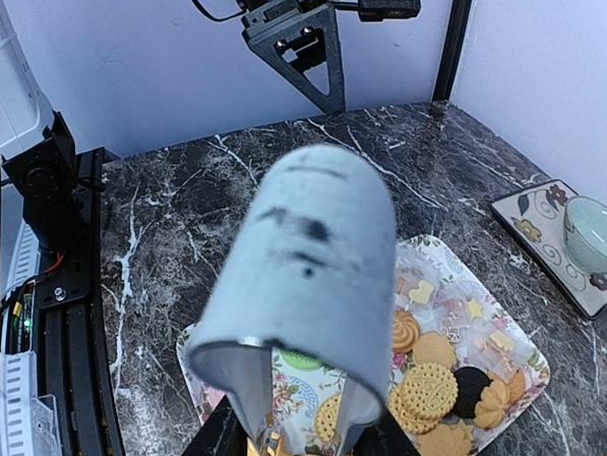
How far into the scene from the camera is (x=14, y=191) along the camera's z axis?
425 mm

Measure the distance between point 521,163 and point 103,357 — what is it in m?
0.678

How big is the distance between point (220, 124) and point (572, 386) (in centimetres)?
63.1

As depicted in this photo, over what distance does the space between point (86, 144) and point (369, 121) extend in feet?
1.622

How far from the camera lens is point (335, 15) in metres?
0.213

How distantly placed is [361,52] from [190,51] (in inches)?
12.52

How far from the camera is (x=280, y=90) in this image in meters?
0.584

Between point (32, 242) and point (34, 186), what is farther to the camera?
point (32, 242)

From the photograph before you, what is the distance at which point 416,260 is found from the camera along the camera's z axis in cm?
35.0

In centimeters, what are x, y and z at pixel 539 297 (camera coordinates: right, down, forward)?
(27.4, 8.0, 33.5)

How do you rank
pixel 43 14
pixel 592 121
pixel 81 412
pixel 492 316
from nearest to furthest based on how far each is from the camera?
pixel 81 412 < pixel 492 316 < pixel 43 14 < pixel 592 121

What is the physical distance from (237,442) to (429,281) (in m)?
0.295

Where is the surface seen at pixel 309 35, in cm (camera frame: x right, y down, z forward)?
(0.5, -13.9, 22.6)

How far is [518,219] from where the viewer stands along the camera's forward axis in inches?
16.31

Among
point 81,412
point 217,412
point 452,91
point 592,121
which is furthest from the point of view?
point 452,91

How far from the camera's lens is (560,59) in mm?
446

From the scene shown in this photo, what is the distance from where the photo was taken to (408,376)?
24.7 cm

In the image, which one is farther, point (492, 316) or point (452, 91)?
point (452, 91)

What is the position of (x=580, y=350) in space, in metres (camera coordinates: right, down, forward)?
(0.305, 0.134, 0.283)

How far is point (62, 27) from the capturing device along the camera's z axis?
35.8 centimetres

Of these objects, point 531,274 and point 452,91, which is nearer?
point 531,274

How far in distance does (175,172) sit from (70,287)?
221 mm

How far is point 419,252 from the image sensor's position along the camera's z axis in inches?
14.49
